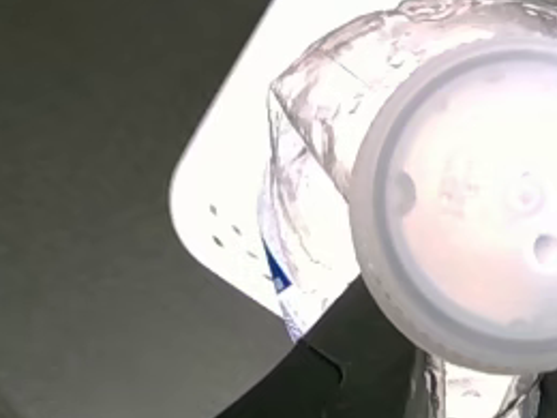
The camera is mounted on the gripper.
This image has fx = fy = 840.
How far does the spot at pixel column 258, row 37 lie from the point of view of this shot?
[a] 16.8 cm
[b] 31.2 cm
[b]
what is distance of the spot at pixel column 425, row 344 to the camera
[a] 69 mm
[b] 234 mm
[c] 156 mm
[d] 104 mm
[a]
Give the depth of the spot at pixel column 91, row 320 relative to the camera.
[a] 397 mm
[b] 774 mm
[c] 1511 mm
[a]
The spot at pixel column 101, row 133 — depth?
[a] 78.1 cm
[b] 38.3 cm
[b]
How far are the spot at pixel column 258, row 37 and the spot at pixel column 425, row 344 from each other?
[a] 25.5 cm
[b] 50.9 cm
[a]
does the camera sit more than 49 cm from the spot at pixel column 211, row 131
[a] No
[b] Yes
[a]
